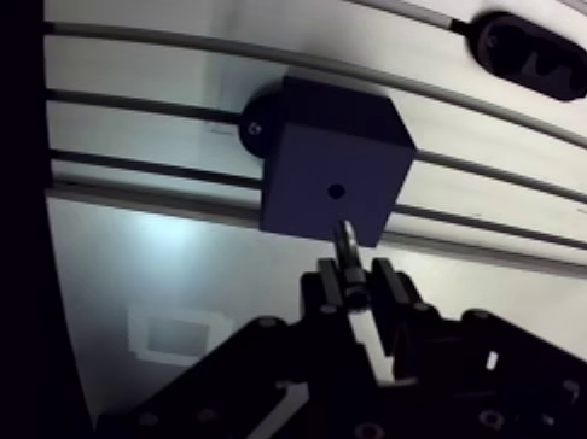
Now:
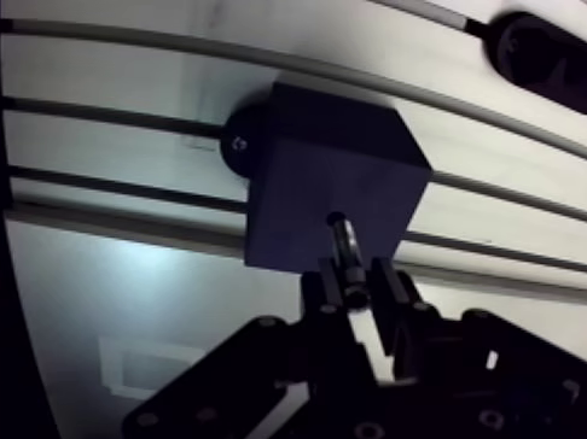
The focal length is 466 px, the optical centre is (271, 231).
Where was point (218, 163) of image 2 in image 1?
[236, 145]
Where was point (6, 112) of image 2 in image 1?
[49, 102]
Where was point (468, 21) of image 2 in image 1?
[452, 20]
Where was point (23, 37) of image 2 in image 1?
[64, 38]
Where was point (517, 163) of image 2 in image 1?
[502, 145]
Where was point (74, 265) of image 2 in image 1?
[107, 237]
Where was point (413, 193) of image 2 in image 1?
[400, 172]
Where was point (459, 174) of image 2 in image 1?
[449, 154]
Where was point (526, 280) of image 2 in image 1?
[516, 253]
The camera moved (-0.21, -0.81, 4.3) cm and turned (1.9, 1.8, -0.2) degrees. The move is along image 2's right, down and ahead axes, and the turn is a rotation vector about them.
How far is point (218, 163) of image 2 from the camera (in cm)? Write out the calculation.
Same point in image 1: (236, 145)
Lens distortion: small
With the camera's turn undone = (236, 145) rotated by (-1.9, -1.8, 0.2) degrees = (222, 161)
Parallax in x = 222 - 218 = 4 px, too small to triangulate
Depth by eye: about 27.8 cm
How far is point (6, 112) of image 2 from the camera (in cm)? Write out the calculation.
Same point in image 1: (49, 102)
Lens distortion: too large to triangulate
Depth by eye: about 24.9 cm
